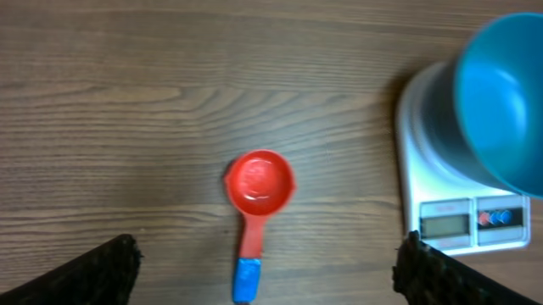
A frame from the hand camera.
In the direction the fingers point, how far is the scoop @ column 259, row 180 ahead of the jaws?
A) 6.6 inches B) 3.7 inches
A
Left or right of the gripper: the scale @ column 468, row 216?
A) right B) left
A
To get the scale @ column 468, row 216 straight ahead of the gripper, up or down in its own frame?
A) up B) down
B
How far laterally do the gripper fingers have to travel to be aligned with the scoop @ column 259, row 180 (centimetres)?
1.3 centimetres to the left
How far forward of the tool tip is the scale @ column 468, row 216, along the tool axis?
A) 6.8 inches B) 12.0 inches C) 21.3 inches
A
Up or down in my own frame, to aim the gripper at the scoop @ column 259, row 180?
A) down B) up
A
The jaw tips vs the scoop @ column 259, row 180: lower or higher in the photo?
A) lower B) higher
A
